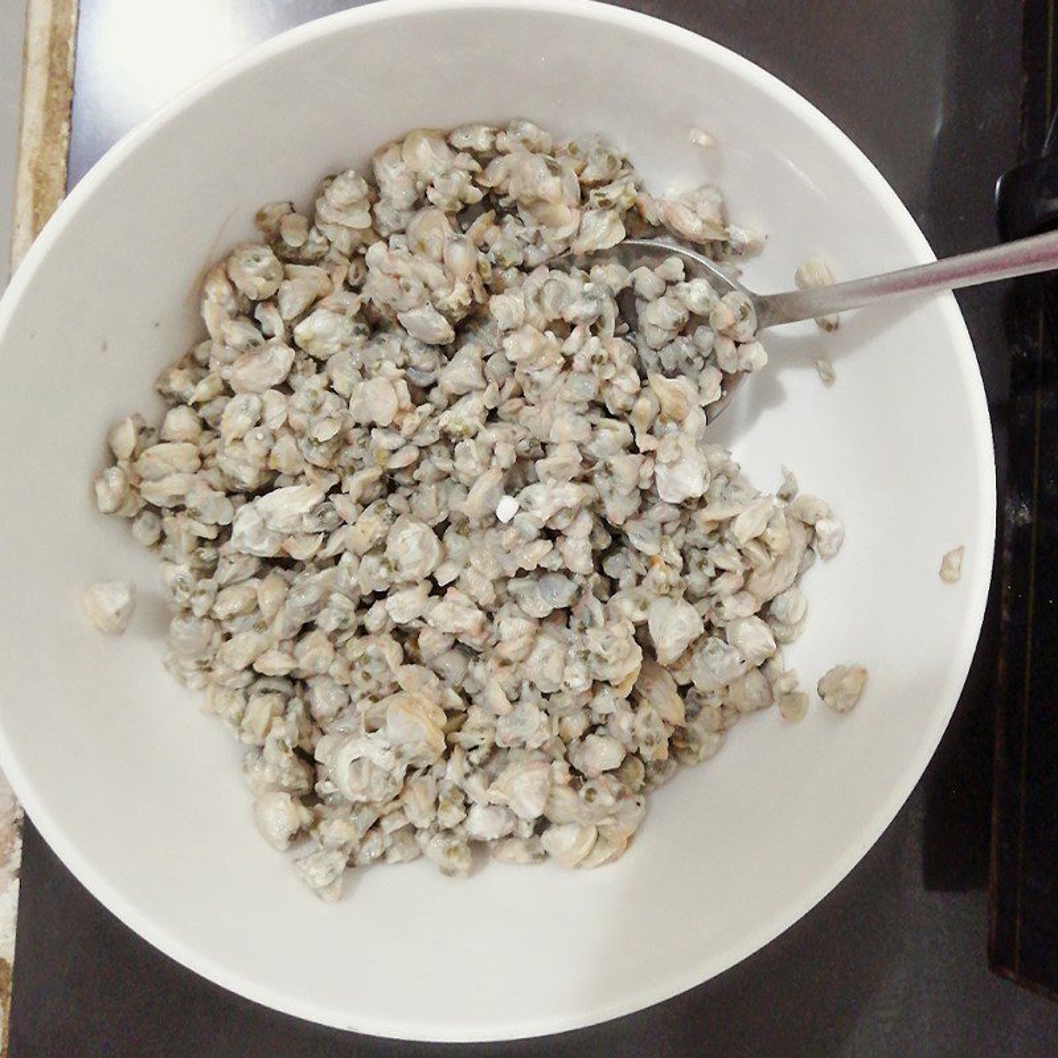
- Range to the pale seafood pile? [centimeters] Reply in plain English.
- 35.2 cm from the camera.
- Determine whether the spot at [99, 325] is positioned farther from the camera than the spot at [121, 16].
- no
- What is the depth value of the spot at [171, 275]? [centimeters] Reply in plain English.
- It's roughly 34.3 cm from the lens.
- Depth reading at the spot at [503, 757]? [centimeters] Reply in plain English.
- Roughly 35.6 cm from the viewpoint.
